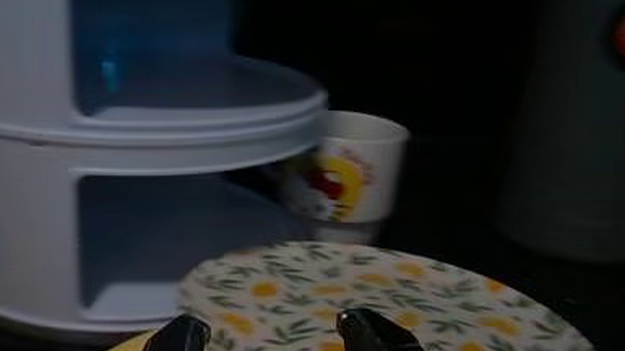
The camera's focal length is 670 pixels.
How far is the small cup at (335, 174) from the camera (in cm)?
45.3
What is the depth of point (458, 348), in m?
0.302
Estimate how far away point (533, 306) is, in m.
0.336
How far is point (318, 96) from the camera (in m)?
0.368
